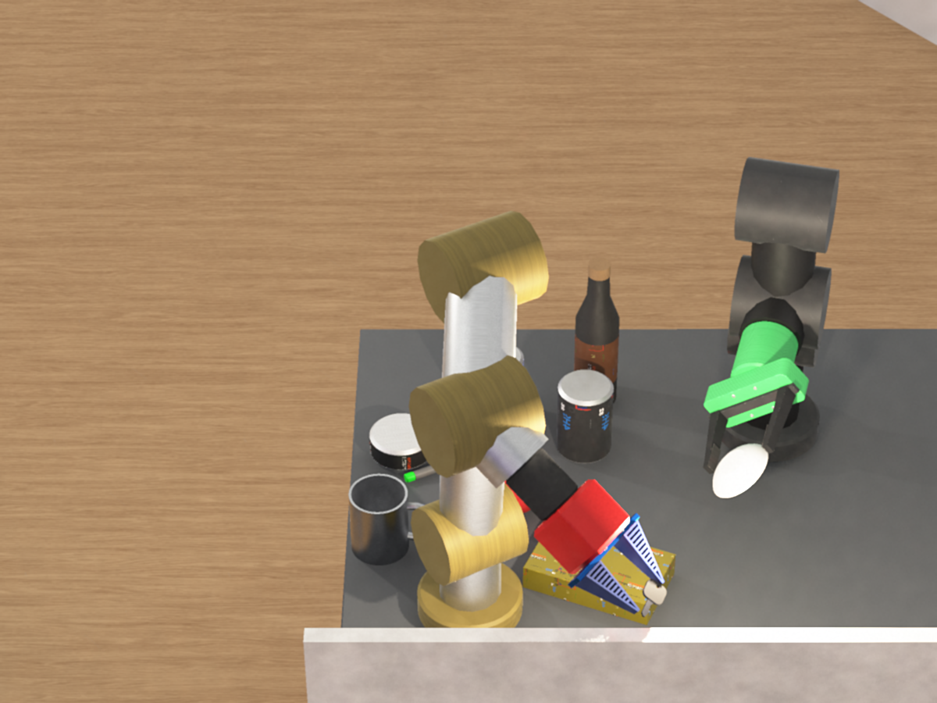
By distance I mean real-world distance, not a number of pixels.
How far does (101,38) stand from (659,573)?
3.56 metres

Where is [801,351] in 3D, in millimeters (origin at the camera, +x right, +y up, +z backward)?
(433, -1, -3098)

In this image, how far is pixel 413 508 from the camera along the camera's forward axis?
3035 millimetres

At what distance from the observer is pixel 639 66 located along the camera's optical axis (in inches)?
223.01

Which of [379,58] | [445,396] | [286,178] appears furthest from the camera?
[379,58]

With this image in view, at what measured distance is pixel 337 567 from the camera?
14.278 feet

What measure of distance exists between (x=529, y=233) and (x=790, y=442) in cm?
74.1

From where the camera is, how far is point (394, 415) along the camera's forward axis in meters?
3.24

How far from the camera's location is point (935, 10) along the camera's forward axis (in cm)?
568.6

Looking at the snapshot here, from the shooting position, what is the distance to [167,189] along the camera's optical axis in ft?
17.33

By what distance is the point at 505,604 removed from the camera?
2.96 m

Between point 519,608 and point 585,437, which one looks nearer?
point 519,608

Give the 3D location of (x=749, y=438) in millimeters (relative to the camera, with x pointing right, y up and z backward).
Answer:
(378, -117, -3198)

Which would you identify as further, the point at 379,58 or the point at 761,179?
the point at 379,58

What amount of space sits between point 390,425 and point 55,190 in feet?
7.41

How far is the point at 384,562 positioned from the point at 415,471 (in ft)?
0.56

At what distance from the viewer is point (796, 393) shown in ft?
9.59
